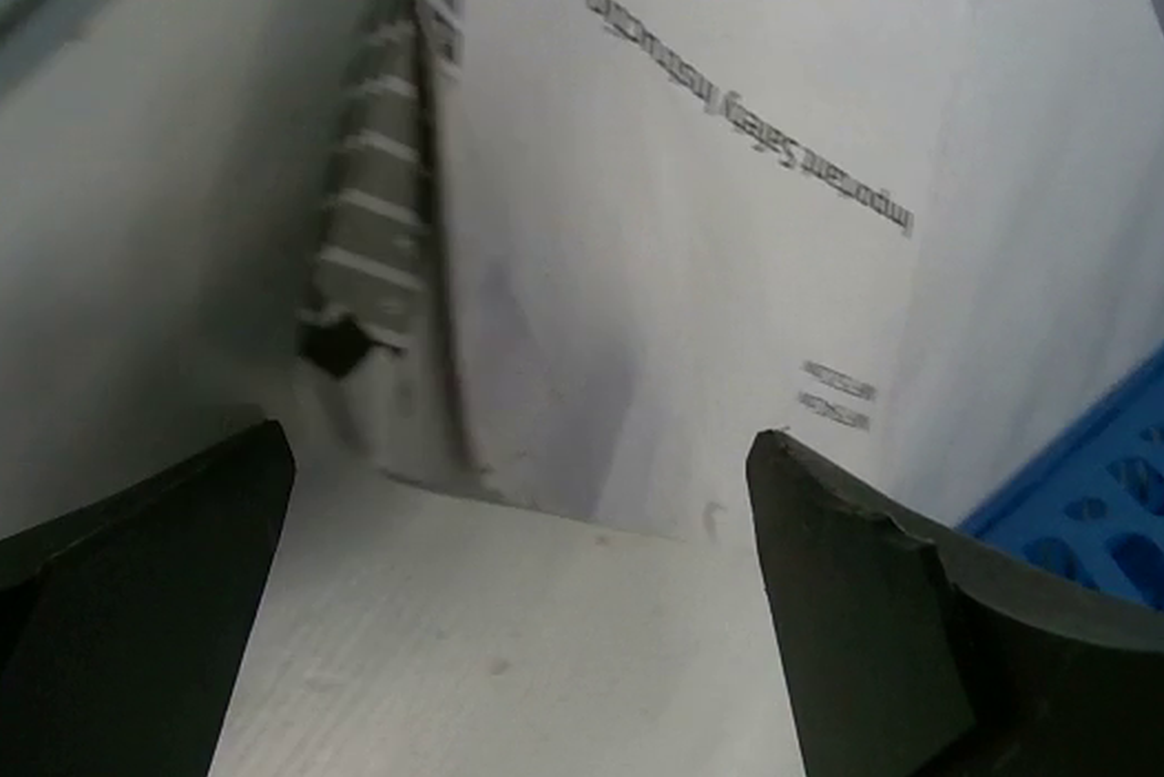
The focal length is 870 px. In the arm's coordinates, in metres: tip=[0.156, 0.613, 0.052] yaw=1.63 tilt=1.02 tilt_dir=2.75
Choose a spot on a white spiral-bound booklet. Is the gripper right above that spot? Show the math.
White spiral-bound booklet: pixel (731, 140)
Where the gripper would land: (463, 438)
Offset right in the image ≈ 0.071 m
Offset up in the image ≈ 0.066 m
Image right, in the arm's axes = (cos(yaw), sin(yaw)) = (cos(1.63), sin(1.63)) = (-0.059, 0.998)
Image up, in the arm's axes = (-sin(yaw), cos(yaw)) = (-0.998, -0.059)
Move = offset right × image right + offset up × image up = 0.071 × (-0.059, 0.998) + 0.066 × (-0.998, -0.059) = (-0.070, 0.067) m
Target = tip + move = (0.156, 0.613) + (-0.070, 0.067) = (0.086, 0.680) m
Length of the move = √((-0.070)² + 0.067²) = 0.097 m
Lined up (within 0.02 m)? 0.097 ≥ 0.02, so no
